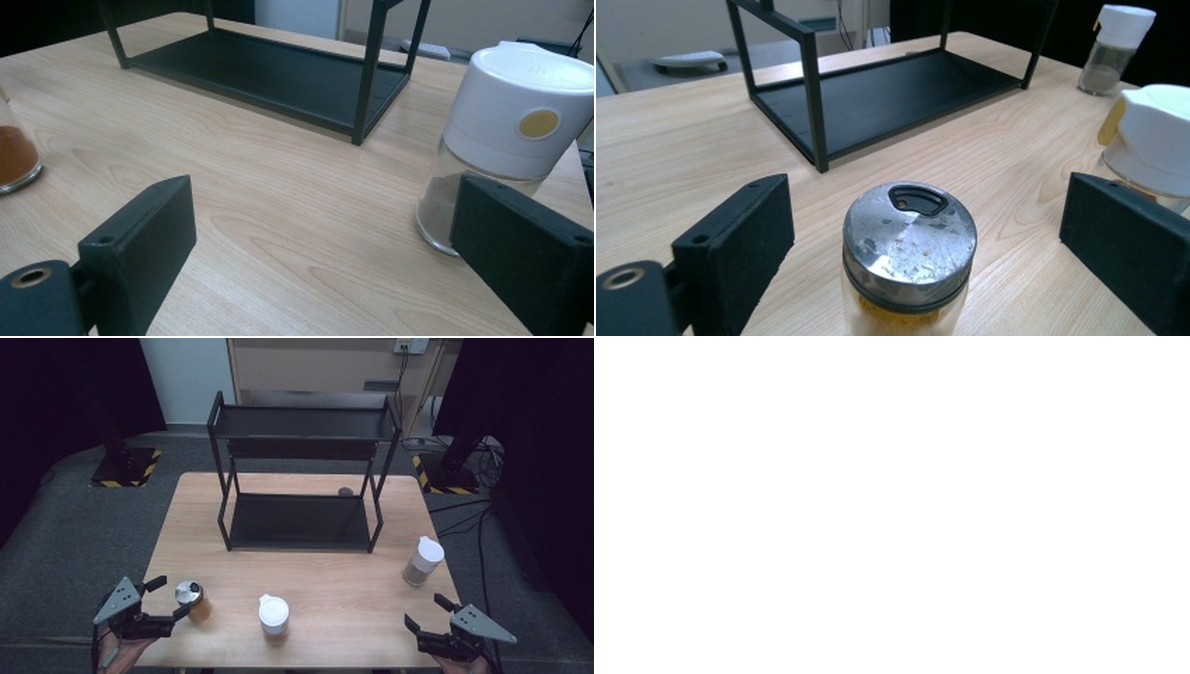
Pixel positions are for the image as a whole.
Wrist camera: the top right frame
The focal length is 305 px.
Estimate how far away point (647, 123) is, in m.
0.392
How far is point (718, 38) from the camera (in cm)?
142.4
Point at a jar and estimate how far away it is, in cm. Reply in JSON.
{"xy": [909, 242], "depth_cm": 13.0}
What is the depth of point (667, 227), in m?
0.268
